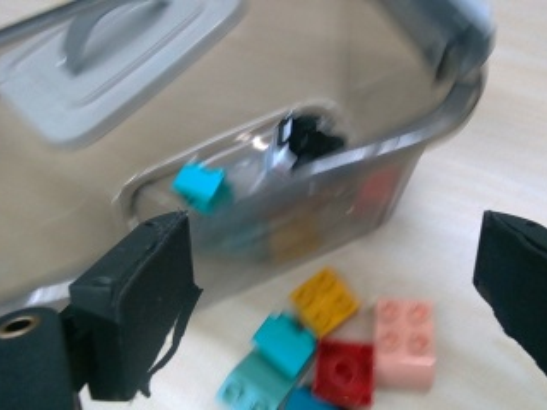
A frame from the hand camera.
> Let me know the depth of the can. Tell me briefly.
No can in view, so I can't say.
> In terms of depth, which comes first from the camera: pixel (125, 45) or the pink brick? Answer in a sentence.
The nearer to the camera, of pixel (125, 45) and the pink brick, is the pink brick.
